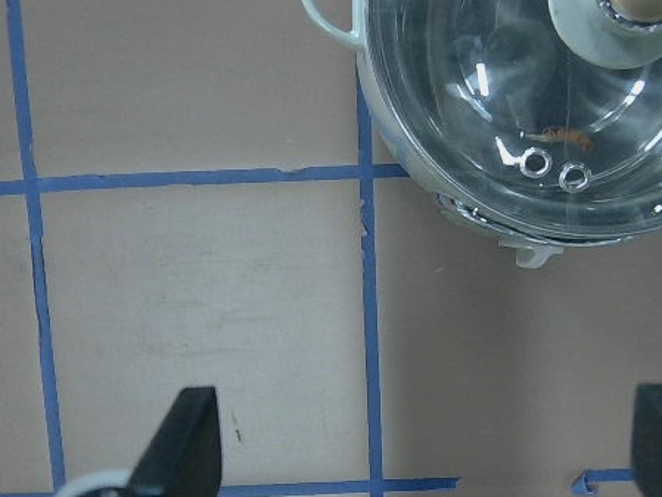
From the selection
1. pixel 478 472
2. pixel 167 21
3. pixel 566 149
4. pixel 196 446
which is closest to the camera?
pixel 196 446

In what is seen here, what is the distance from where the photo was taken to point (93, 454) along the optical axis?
0.524 meters

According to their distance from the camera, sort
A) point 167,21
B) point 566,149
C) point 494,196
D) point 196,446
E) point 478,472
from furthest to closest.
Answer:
point 478,472 → point 167,21 → point 566,149 → point 494,196 → point 196,446

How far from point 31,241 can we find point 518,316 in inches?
13.84

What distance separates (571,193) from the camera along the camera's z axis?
1.226ft

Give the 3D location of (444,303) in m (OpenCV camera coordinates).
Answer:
(0.082, 0.039, 0.494)

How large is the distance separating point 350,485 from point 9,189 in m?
0.325

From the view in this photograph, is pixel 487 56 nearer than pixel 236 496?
Yes

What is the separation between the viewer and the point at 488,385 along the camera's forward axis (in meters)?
0.501

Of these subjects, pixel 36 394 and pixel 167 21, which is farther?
pixel 36 394

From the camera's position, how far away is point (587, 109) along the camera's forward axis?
0.400 m

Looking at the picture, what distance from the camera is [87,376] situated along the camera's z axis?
1.692 ft

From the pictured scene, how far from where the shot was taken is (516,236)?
1.235 ft

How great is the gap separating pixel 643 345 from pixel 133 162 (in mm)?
388

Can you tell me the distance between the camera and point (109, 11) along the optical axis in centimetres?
47.8

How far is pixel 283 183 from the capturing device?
1.603 feet

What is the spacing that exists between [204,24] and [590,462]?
0.421 m

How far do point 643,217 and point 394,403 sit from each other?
23.6 cm

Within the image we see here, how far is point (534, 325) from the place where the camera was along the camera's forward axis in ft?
1.617

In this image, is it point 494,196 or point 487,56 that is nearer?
point 494,196

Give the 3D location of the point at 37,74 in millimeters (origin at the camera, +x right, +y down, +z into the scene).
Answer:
(-202, -120, 486)

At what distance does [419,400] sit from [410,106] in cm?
24.1

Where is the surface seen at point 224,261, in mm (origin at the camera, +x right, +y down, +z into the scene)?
(-75, 9, 499)
